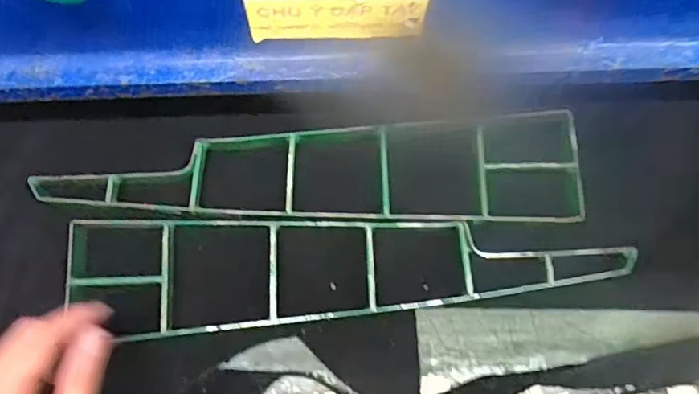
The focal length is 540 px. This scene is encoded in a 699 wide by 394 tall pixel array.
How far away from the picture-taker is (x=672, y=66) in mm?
438

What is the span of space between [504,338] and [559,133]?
0.198 metres

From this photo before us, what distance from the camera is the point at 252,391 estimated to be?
0.493 m

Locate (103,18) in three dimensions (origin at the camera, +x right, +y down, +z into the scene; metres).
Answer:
(-0.176, -0.128, 0.384)

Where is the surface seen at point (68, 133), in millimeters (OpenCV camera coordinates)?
(-285, -64, 544)

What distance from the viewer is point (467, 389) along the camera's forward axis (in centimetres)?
49.1

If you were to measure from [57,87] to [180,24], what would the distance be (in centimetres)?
11.8

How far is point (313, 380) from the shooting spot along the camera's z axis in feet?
1.630

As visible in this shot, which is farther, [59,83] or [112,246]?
[112,246]

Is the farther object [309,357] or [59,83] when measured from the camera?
[309,357]

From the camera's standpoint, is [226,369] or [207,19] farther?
[226,369]

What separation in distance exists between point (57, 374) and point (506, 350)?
0.359 metres

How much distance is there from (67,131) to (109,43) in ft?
0.587

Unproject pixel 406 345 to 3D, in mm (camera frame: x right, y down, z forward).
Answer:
(53, 136, 493)

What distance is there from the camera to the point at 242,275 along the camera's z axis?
0.495m

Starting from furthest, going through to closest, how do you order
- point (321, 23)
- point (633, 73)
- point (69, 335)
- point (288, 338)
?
point (288, 338), point (633, 73), point (321, 23), point (69, 335)

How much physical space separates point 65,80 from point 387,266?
0.317m

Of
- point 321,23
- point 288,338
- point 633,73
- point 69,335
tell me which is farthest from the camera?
point 288,338

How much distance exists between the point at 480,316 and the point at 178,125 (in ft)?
1.271

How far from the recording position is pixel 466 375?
50.1 cm

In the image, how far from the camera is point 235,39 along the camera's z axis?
16.66 inches

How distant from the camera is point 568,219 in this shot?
0.489 m

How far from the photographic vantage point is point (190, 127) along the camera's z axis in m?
0.620
